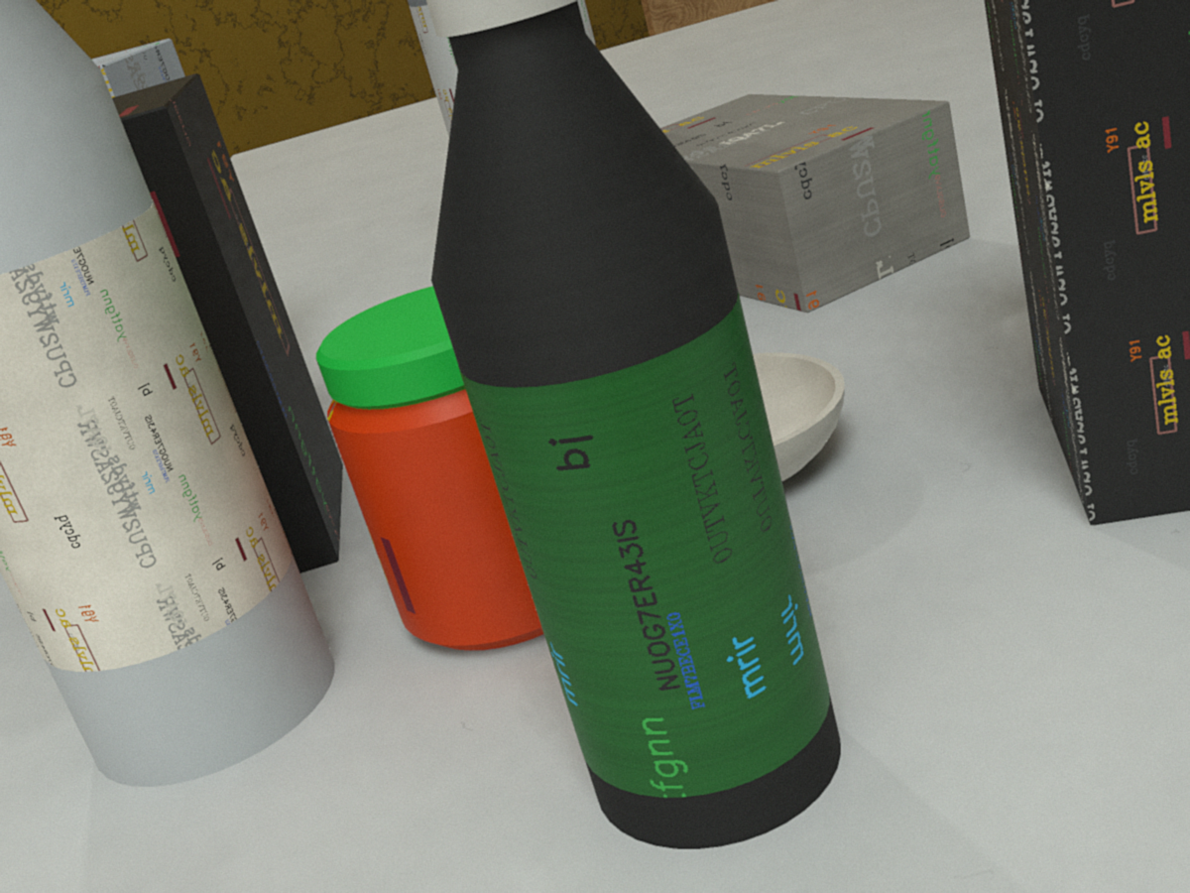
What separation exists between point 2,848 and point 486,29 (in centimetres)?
27.0

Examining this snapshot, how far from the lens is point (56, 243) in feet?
1.10

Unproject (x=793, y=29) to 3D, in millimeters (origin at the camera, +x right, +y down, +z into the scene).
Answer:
(189, -396, 1310)

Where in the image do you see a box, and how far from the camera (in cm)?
(826, 190), 59.1 cm

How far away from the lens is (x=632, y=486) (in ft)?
0.90

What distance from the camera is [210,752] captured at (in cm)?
38.8

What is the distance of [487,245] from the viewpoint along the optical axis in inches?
10.28

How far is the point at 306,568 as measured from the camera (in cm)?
49.4

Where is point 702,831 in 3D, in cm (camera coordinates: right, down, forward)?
(2.4, 8.6, 30.7)

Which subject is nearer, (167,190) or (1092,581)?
(1092,581)

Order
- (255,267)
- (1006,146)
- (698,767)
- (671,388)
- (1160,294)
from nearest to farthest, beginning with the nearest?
(671,388) → (698,767) → (1160,294) → (1006,146) → (255,267)

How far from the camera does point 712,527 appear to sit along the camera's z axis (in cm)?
28.0

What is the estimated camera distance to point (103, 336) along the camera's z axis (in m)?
0.35

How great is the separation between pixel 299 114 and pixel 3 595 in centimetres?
266.1

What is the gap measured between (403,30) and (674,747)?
3080mm

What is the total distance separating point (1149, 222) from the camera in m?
0.35

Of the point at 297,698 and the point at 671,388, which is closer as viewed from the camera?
the point at 671,388

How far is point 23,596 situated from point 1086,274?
0.30 m
